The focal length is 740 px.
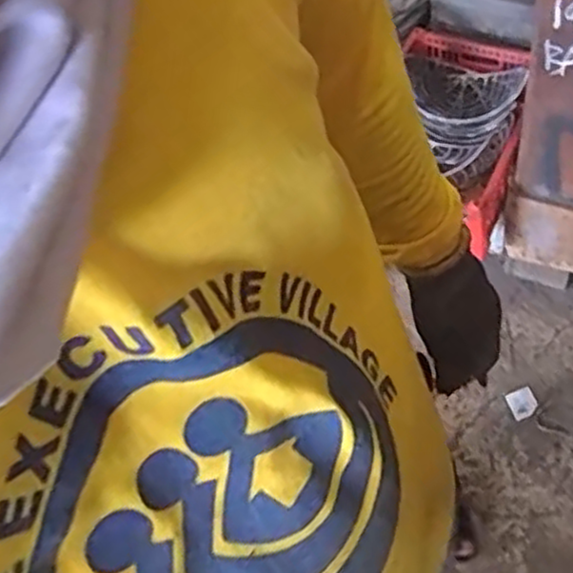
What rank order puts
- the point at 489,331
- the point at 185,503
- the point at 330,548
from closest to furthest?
the point at 185,503 → the point at 330,548 → the point at 489,331

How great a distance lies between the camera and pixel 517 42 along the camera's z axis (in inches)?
55.22

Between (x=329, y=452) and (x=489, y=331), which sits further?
(x=489, y=331)

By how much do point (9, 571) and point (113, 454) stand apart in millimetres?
38

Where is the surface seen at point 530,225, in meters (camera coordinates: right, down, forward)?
(0.445, -0.111, 1.287)

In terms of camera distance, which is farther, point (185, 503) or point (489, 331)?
point (489, 331)

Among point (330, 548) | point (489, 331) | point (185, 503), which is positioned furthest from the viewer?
point (489, 331)

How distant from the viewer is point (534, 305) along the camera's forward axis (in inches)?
55.67

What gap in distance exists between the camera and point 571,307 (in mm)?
1401

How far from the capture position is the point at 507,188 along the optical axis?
4.201ft

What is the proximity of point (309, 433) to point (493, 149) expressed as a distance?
1148mm

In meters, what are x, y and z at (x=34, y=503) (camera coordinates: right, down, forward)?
(-0.065, 0.056, 0.218)

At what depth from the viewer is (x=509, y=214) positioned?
4.271 feet

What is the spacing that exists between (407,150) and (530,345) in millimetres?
997

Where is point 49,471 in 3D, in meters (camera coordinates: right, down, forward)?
(-0.062, 0.048, 0.220)

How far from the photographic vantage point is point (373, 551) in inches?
11.86

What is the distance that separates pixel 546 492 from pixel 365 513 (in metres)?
1.06

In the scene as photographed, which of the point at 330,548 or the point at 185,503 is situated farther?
the point at 330,548

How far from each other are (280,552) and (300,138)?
0.15 meters

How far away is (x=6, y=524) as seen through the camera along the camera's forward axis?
0.21 meters

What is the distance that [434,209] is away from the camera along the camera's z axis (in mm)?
522

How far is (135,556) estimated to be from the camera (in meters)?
0.25

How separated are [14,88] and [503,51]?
55.97 inches
